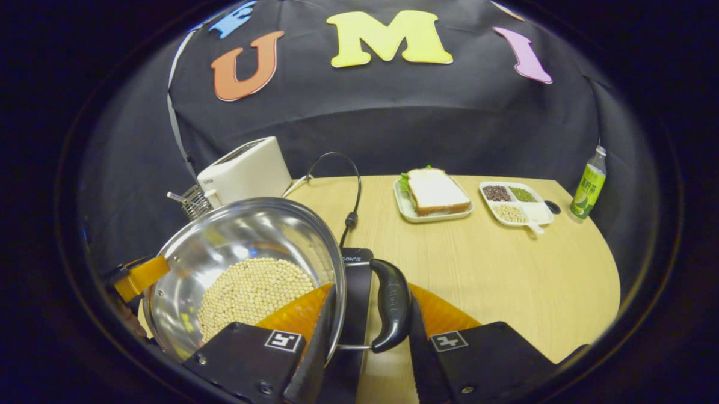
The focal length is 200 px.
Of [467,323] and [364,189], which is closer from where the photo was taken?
[467,323]

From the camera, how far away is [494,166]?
0.555 m

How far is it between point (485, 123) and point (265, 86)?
2.345 feet

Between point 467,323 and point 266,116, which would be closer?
point 467,323

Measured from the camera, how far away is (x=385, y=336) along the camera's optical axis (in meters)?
0.081

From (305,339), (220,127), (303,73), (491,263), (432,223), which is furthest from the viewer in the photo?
(220,127)

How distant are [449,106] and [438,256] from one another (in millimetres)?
494

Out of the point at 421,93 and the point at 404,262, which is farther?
the point at 421,93

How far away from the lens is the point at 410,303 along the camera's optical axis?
101 millimetres

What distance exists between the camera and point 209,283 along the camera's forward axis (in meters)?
0.189

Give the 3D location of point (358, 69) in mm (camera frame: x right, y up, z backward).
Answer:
(-6, 453, -452)

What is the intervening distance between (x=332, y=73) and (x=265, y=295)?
630 mm

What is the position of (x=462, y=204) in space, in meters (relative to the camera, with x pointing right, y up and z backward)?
(0.192, -0.002, -0.323)

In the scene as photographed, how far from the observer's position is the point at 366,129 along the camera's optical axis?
555 millimetres

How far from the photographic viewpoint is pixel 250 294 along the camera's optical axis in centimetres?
18.0

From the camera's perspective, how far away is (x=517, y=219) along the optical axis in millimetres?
284

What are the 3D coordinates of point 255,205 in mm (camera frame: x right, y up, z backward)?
(-140, -4, -234)

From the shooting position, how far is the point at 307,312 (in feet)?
0.297

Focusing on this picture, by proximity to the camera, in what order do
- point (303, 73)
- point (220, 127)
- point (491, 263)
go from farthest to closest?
point (220, 127)
point (303, 73)
point (491, 263)

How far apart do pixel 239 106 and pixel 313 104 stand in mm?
267

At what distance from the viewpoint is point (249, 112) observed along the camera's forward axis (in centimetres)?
51.1

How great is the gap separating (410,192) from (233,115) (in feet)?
2.110

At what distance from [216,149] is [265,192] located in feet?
1.445
